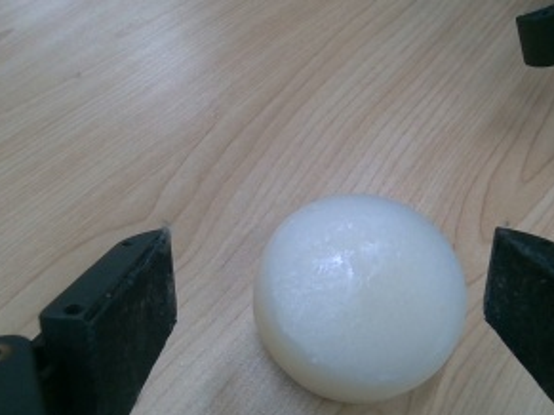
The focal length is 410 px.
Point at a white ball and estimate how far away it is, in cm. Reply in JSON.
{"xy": [362, 290], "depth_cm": 11.8}
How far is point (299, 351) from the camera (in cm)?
11.5
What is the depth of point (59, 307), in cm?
6.6
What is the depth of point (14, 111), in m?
0.206
